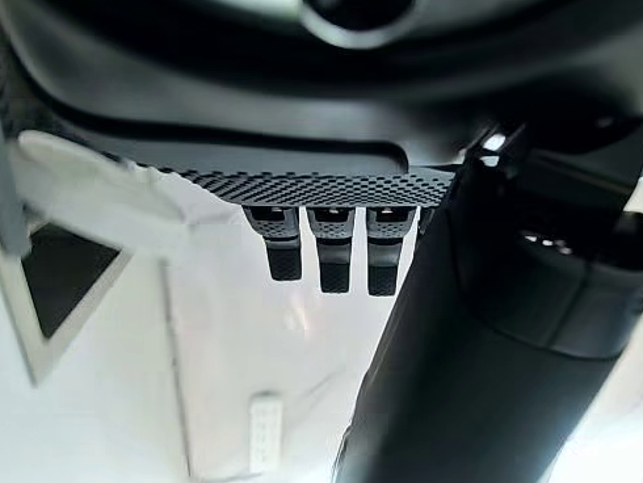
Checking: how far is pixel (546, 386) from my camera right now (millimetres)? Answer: About 58 mm.
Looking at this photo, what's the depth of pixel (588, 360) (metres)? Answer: About 0.055 m.
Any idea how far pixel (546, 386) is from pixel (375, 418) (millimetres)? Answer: About 34 mm.
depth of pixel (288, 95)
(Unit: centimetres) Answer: About 6.0 cm.
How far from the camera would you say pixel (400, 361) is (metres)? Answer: About 0.072 m.
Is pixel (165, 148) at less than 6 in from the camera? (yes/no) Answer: Yes.
